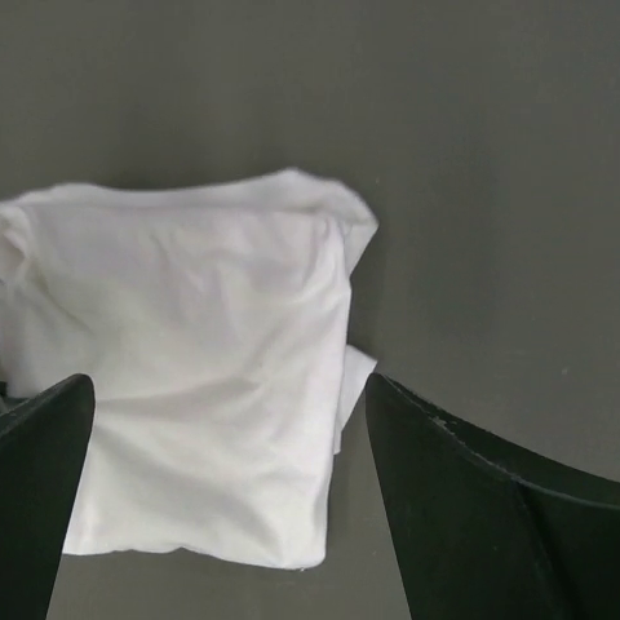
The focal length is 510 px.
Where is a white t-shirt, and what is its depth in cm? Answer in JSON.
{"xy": [203, 386], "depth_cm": 30.5}
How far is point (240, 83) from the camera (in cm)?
32.6
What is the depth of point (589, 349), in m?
0.29
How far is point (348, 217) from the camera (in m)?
0.28
